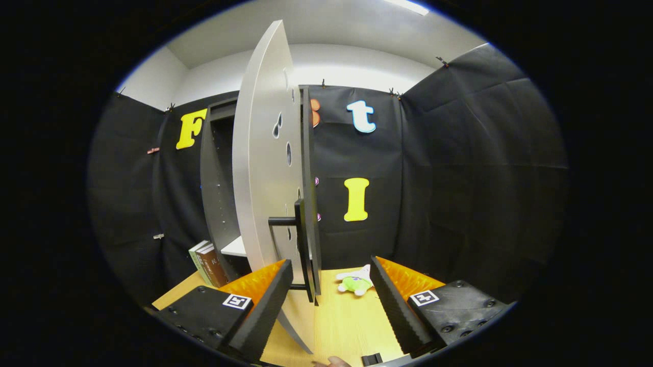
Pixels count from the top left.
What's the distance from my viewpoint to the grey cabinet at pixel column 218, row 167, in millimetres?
568
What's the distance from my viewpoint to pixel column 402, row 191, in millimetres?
1214
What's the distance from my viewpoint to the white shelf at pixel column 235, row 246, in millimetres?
562
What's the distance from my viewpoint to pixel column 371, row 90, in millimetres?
1111
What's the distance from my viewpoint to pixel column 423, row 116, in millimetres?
958
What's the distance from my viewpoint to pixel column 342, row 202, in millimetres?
1152
